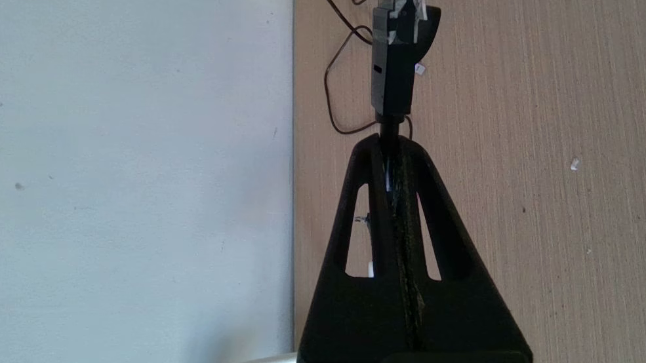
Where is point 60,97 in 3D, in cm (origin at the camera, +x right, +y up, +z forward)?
(-26.0, 8.4, 43.7)

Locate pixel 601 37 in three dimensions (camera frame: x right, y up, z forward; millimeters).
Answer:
(263, 137, 381)

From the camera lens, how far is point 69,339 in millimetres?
425

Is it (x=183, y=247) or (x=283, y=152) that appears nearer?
(x=183, y=247)

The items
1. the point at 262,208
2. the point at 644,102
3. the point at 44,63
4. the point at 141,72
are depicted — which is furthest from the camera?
the point at 262,208

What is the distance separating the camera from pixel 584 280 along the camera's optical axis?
14.88 inches

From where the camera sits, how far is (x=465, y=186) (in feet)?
1.514

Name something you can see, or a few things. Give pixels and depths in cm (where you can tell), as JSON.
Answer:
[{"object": "ethernet cable", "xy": [396, 67]}, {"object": "wooden table", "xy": [587, 123], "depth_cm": 38.4}]

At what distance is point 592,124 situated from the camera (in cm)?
38.1

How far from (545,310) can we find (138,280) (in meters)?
0.418

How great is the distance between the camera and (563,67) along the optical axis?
0.402 metres

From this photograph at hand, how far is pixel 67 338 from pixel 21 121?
209 mm

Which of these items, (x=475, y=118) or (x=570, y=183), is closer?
(x=570, y=183)

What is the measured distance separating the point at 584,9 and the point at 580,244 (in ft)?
0.743

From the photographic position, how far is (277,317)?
609mm

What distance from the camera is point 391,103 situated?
112mm

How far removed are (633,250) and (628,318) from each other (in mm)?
59

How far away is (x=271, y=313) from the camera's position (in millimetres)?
602
